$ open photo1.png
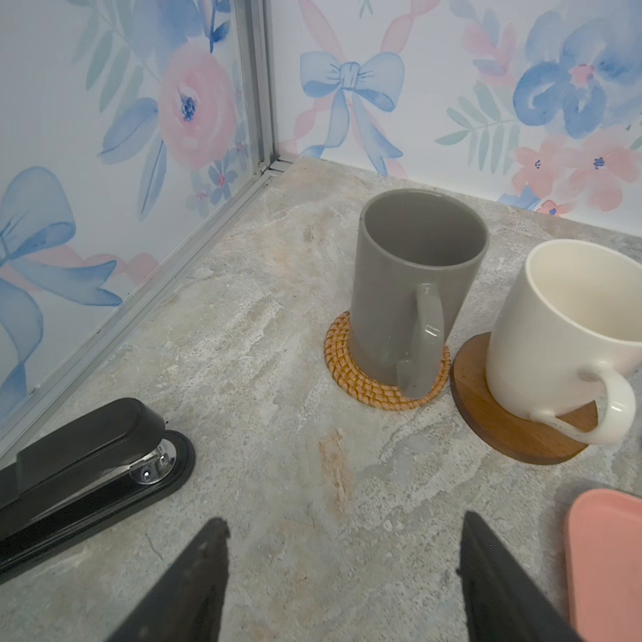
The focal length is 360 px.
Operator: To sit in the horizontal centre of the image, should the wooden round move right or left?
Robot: Left.
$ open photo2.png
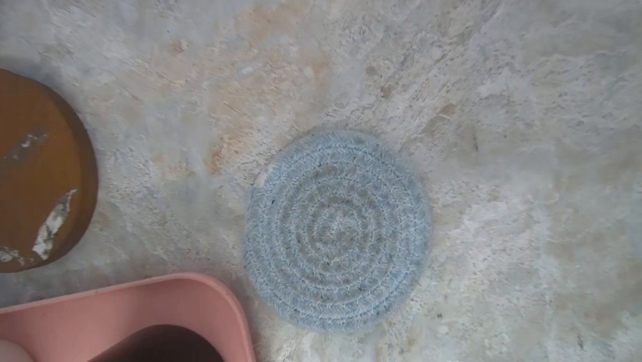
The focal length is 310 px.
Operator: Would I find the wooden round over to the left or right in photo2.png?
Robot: Left.
